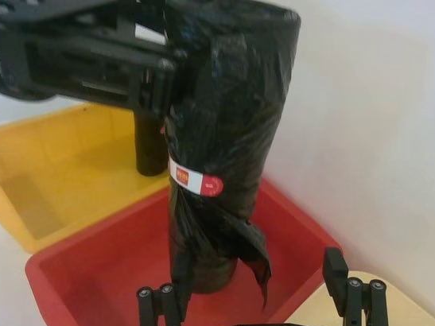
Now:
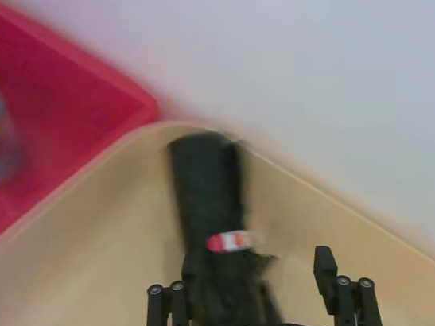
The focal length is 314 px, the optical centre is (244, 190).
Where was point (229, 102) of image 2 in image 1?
[393, 264]
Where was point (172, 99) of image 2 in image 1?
[342, 248]
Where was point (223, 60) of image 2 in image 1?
[398, 237]
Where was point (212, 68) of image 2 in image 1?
[386, 239]
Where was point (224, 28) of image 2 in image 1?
[406, 220]
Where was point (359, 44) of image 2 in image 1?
out of view
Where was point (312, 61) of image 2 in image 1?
out of view
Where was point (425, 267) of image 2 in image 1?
out of view
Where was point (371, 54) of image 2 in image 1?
out of view
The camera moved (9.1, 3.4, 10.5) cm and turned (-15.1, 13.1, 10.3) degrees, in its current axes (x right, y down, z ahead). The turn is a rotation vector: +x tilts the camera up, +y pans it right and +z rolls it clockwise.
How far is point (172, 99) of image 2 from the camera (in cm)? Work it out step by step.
Same point in image 1: (342, 248)
Lens distortion: small
Without the rotation = (342, 248) rotated by (15.1, -13.1, -10.3) degrees = (268, 153)
Shift in x = 268 − 172 = 96 px
Pixels from centre = 268 − 244 = 24 px
Depth = (focal length × move right − pixels from centre × move ahead) ÷ shift = (314 × 9.1 − 24 × 10.5) ÷ 96 = (2857.4 − 252) ÷ 96 = 2605.4 ÷ 96 = 27.1 cm
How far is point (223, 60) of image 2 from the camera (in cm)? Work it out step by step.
Same point in image 1: (398, 237)
Lens distortion: small
Without the rotation = (398, 237) rotated by (15.1, -13.1, -10.3) degrees = (315, 133)
Shift in x = 315 − 223 = 92 px
Pixels from centre = 315 − 244 = 71 px
Depth = (focal length × move right − pixels from centre × move ahead) ÷ shift = (314 × 9.1 − 71 × 10.5) ÷ 92 = (2857.4 − 745.5) ÷ 92 = 2111.9 ÷ 92 = 23.0 cm
